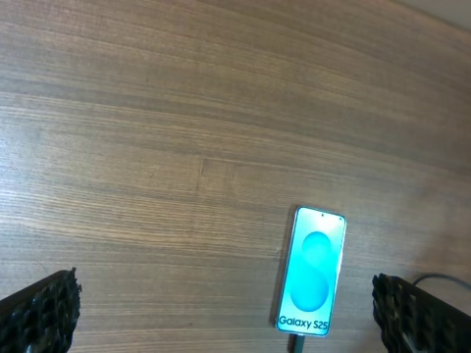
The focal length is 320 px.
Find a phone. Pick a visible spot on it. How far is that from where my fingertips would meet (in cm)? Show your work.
Where the fingertips would meet: pixel (229, 290), depth ~ 9.5 cm
Phone: pixel (318, 229), depth ~ 38.9 cm
Ahead = object depth - fingertip depth = 38.9 - 9.5 = 29.4 cm
Right of the fingertips ~ 10.6 cm
Down from the fingertips ~ 3.0 cm
Distance = sqrt(ahead**2 + right**2 + down**2) = sqrt(29.4**2 + 10.6**2 + 3.0**2) = 31.4 cm
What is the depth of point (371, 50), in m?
0.451
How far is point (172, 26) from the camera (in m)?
0.366
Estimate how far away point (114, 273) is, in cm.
32.3
